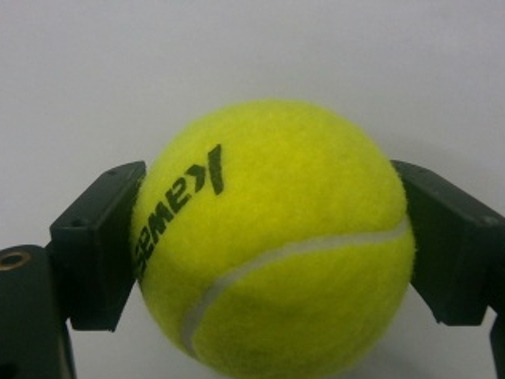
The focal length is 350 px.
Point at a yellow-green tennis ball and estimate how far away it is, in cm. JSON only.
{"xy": [274, 240], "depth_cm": 6.2}
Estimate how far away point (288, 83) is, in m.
0.18
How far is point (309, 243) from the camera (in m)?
0.06
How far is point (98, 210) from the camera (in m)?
0.08
